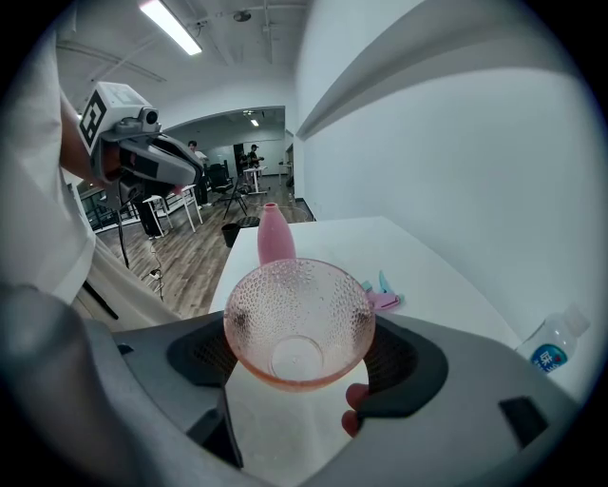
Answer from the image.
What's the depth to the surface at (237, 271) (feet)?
1.1 ft.
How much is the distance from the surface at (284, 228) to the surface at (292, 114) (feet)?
11.3 ft.
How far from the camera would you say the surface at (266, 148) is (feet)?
15.1 ft.
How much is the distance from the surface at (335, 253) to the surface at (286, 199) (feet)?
11.5 ft.
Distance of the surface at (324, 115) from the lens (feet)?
4.3 ft.
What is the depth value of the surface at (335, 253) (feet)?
1.2 ft.
